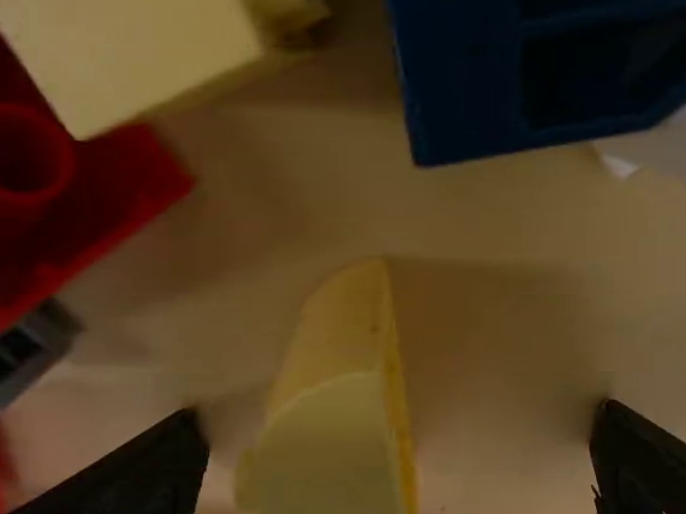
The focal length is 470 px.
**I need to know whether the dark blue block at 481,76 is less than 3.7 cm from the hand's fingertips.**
no

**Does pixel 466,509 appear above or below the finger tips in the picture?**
below

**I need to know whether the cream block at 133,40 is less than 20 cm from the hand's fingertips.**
yes

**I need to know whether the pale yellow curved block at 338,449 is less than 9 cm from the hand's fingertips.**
yes

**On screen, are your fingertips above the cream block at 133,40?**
no

